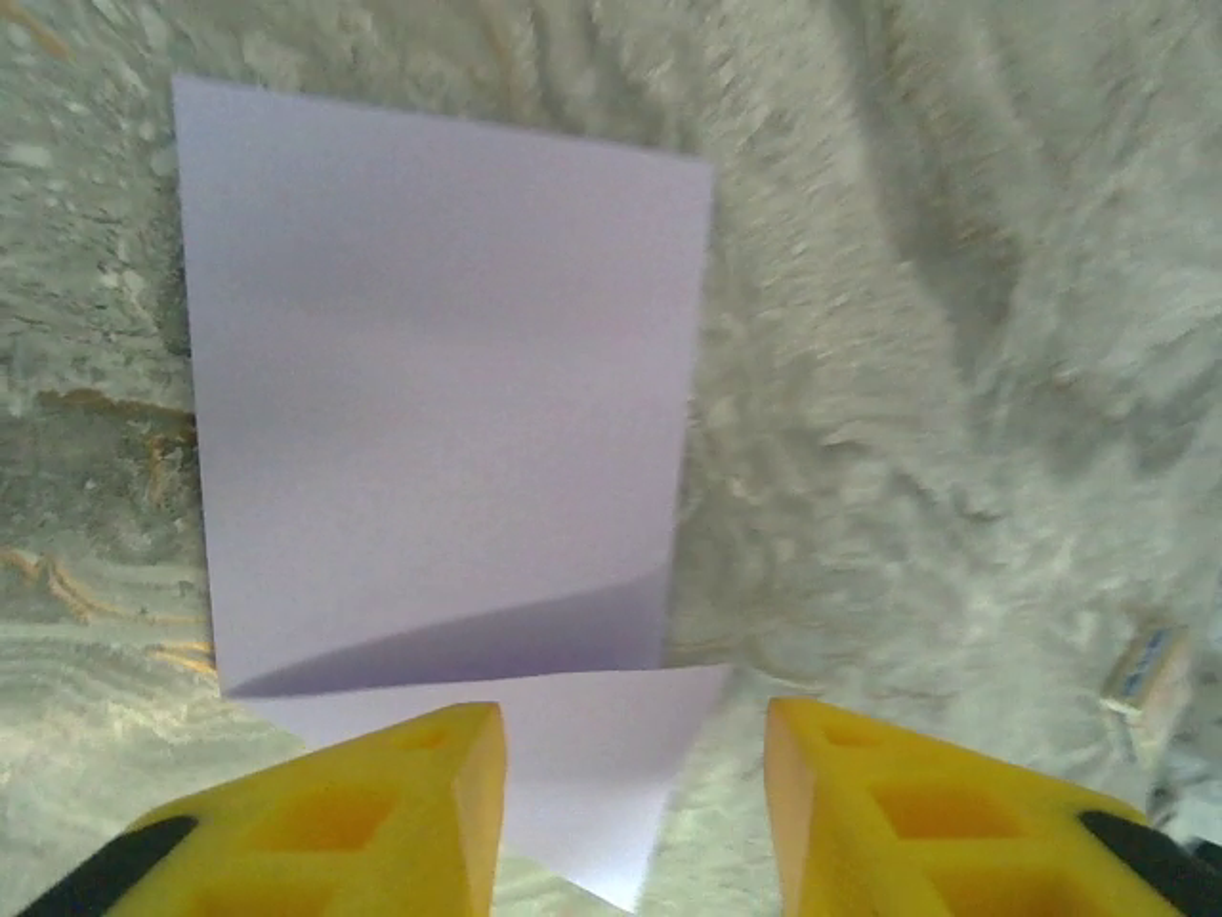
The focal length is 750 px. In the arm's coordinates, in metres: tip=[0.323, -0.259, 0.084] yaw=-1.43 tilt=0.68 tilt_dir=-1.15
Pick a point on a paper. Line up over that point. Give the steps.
Paper: at (443, 310)
Spot straight below the gripper: (416, 566)
Gap right in the picture ≈ 0.009 m
Gap up in the picture ≈ 0.048 m
Picture right, in the arm's axes = (cos(yaw), sin(yaw)) = (cos(-1.43), sin(-1.43)) = (0.140, -0.990)
Picture up, in the arm's axes = (-sin(yaw), cos(yaw)) = (0.990, 0.140)
Move = gap right × picture right + gap up × picture up = 0.009 × (0.140, -0.990) + 0.048 × (0.990, 0.140) = (0.049, -0.002) m
Target = tip + move = (0.323, -0.259) + (0.049, -0.002) = (0.372, -0.261) m
Length of the move = √(0.049² + (-0.002)²) = 0.049 m
Already lined up (within 0.02 m)? 0.049 ≥ 0.02, so no
